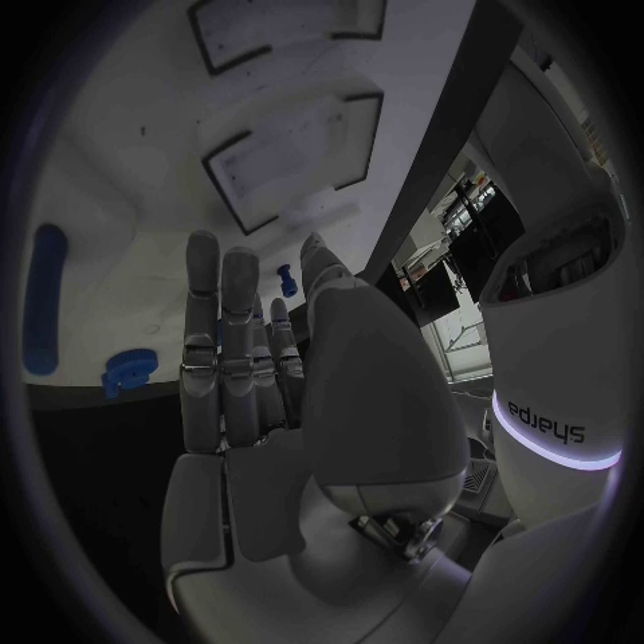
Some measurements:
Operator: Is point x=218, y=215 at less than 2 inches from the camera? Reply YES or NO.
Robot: NO
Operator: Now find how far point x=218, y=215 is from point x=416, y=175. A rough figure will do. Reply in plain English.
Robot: The 3D distance between point x=416, y=175 and point x=218, y=215 comes to 7 inches.
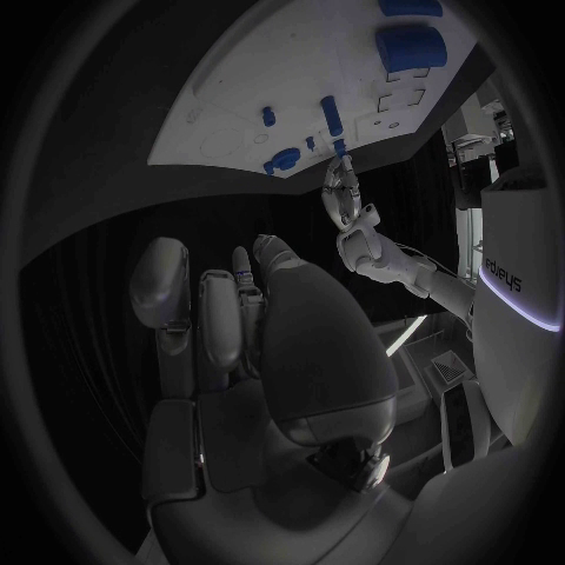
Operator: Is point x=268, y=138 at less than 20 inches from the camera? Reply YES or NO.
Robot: YES
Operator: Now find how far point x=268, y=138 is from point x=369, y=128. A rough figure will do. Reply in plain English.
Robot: The 3D distance between point x=369, y=128 and point x=268, y=138 comes to 8 inches.
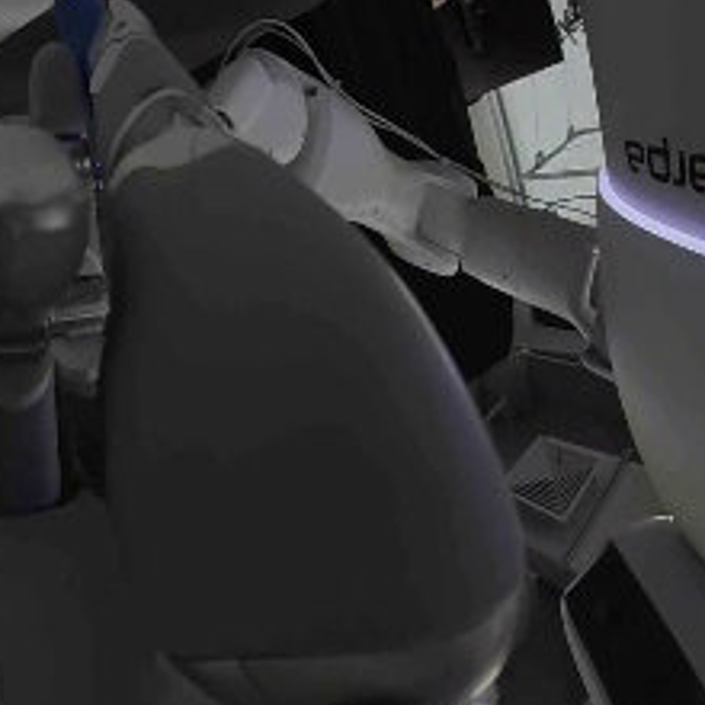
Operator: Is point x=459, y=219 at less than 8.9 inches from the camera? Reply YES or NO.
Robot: NO
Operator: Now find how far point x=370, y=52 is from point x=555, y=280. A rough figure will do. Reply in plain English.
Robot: The 3D distance between point x=555, y=280 and point x=370, y=52 comes to 47 inches.
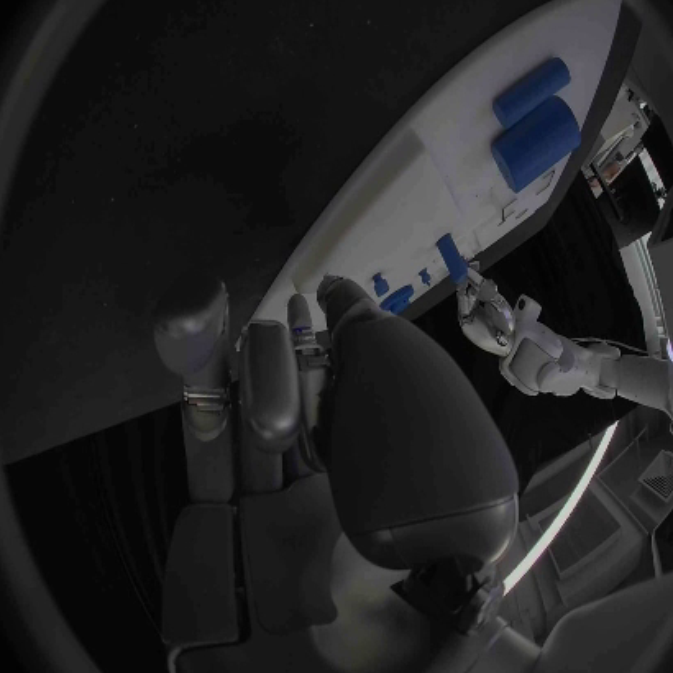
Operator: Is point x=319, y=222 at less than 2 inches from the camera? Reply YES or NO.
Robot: NO
